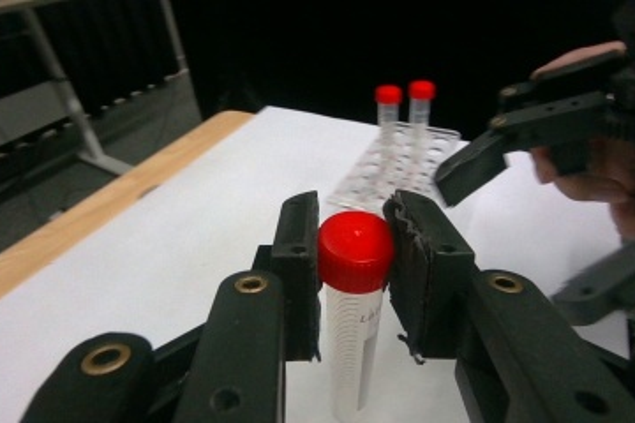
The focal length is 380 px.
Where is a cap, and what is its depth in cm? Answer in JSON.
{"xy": [357, 249], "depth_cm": 8.9}
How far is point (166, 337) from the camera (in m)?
0.315
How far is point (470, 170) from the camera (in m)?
0.201
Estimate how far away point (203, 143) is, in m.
0.604
